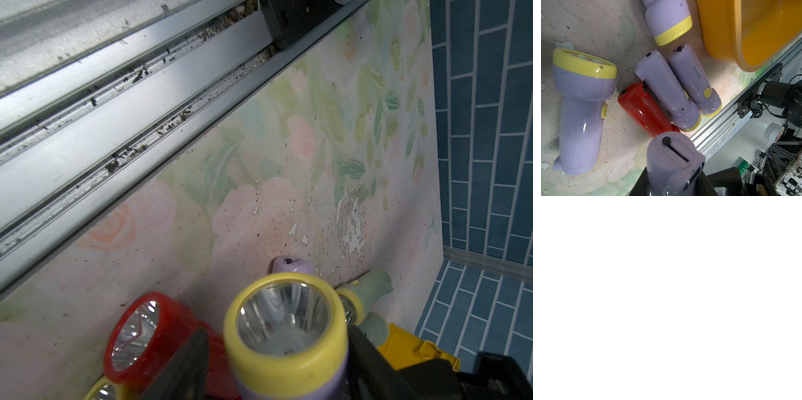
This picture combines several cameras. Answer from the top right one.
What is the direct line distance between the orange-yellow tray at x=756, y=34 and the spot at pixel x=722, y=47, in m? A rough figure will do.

0.13 m

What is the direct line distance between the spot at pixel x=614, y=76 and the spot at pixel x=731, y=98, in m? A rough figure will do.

0.27 m

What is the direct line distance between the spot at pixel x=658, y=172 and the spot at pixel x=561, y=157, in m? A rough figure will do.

0.12 m

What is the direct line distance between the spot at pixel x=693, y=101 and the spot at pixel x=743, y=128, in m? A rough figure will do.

0.30 m

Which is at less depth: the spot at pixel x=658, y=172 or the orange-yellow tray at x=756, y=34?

The spot at pixel x=658, y=172

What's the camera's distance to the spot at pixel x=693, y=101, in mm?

179 mm

